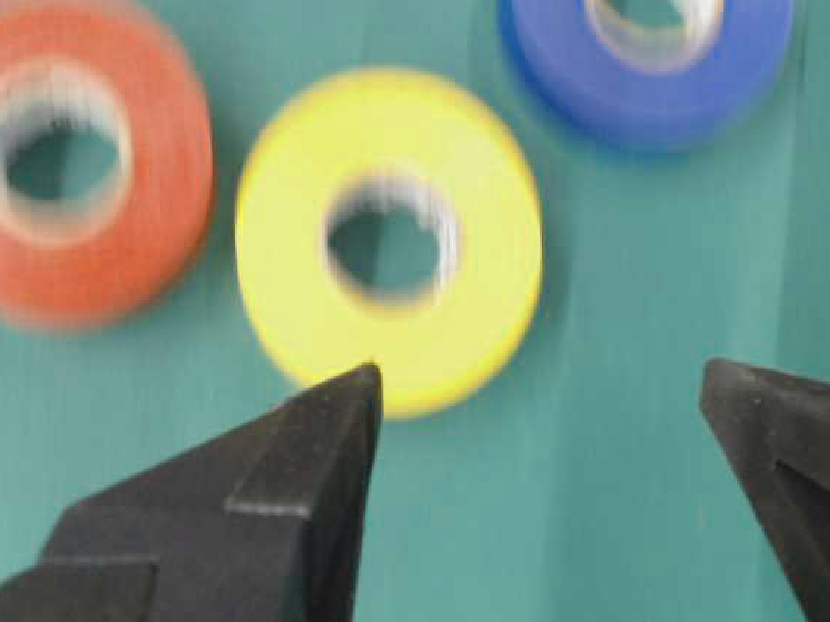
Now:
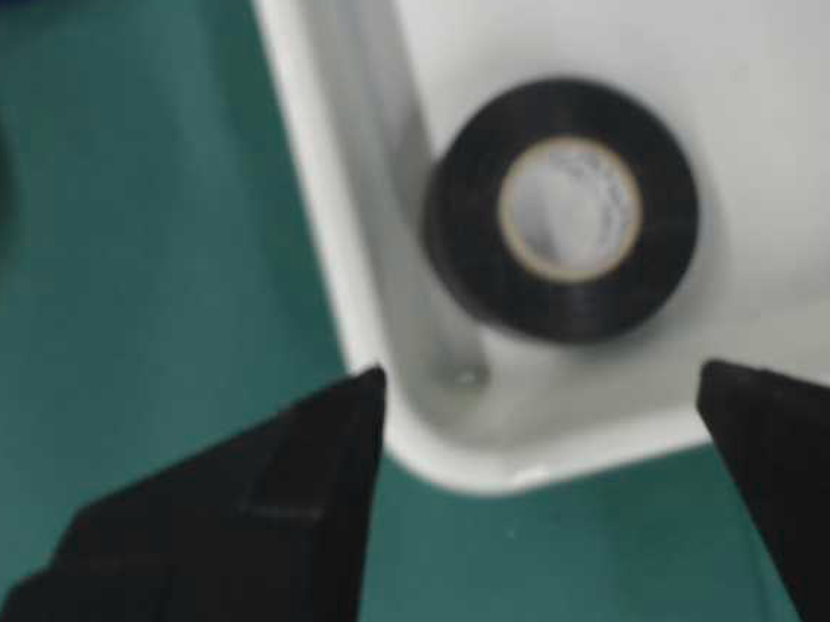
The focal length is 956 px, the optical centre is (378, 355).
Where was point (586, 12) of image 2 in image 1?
out of view
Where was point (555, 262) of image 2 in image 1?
out of view
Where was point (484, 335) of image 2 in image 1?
out of view
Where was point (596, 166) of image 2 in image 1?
out of view
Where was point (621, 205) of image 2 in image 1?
out of view
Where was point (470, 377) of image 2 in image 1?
out of view
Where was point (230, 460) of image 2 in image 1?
on the gripper
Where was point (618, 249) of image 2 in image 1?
out of view
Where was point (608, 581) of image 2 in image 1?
out of view
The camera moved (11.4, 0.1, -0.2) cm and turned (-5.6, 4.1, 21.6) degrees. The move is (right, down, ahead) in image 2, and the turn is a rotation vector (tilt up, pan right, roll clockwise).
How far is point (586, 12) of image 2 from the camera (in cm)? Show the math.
Match in image 1: out of view, so can't triangulate
Estimated depth ≈ 27.2 cm
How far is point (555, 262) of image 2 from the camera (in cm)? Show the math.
Match in image 1: out of view, so can't triangulate
Estimated depth ≈ 25.5 cm
